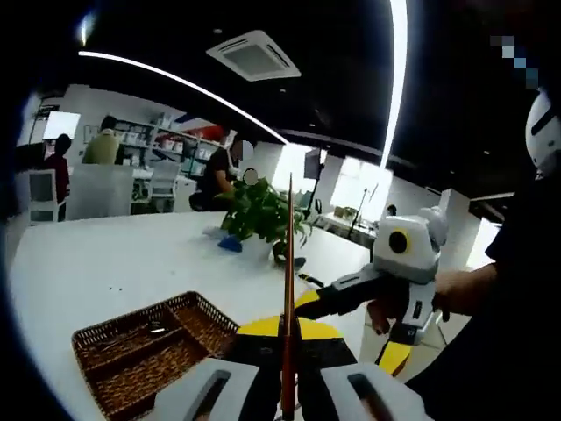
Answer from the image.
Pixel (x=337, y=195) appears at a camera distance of 5.39 m.
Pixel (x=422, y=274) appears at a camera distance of 0.15 m.
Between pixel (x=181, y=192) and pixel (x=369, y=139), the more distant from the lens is pixel (x=369, y=139).
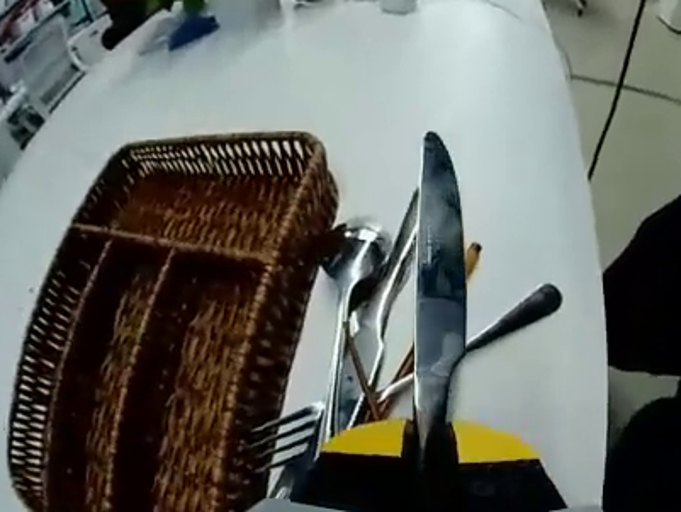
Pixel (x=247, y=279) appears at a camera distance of 0.24 m.
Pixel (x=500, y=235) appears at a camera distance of 0.23 m.
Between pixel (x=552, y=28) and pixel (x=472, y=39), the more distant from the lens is pixel (x=552, y=28).
